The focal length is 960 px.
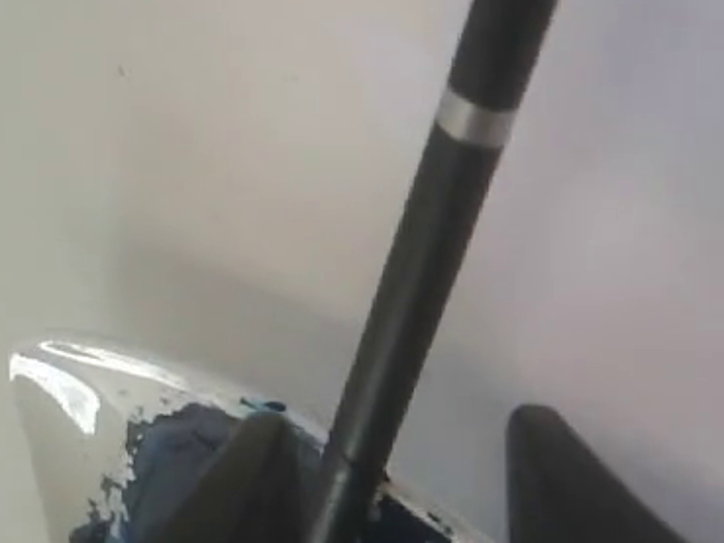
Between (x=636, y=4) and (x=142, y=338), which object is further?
(x=142, y=338)

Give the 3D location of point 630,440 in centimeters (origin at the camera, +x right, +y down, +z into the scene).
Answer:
(4.5, 2.8, 16.4)

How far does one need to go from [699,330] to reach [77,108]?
18.4 cm

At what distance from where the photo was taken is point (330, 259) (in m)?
0.207

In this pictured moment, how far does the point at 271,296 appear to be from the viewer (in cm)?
22.7

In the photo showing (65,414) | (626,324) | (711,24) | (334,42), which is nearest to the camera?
(711,24)

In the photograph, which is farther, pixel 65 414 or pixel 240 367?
pixel 65 414

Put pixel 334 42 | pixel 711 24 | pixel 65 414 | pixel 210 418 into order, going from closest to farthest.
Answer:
pixel 711 24, pixel 334 42, pixel 210 418, pixel 65 414

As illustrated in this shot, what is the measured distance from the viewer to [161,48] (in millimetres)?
230

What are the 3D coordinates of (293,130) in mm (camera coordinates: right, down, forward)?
(-15, -30, 204)

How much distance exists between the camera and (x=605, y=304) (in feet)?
0.524

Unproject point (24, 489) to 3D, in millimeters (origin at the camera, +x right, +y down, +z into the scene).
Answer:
(-127, 82, 375)

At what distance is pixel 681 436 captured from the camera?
0.157 m

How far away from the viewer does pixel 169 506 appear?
269mm

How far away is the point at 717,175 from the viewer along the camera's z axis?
13.9 centimetres

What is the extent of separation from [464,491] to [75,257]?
5.93 inches

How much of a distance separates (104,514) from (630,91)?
21.5 centimetres

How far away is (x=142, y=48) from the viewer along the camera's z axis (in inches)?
9.30

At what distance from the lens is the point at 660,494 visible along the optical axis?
6.42 inches

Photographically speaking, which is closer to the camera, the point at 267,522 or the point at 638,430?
the point at 267,522

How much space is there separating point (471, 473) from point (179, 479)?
0.095 metres

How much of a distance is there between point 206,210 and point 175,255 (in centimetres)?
2.2

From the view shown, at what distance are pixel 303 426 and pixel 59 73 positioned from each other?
5.22 inches
